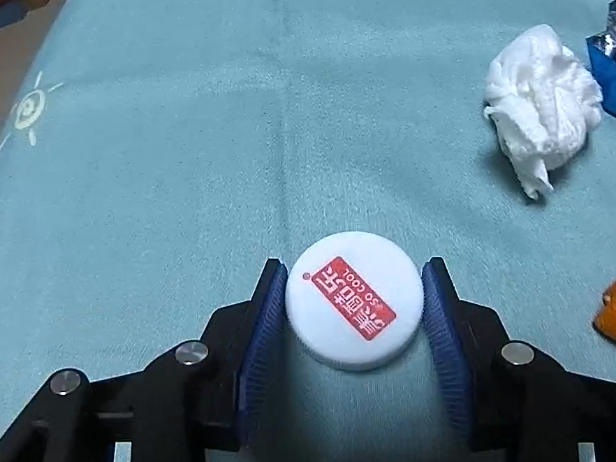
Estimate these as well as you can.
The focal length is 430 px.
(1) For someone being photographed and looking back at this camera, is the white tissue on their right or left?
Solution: left
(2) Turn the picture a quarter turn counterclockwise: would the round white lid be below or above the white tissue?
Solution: below
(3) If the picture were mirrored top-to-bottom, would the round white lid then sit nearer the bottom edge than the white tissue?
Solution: no
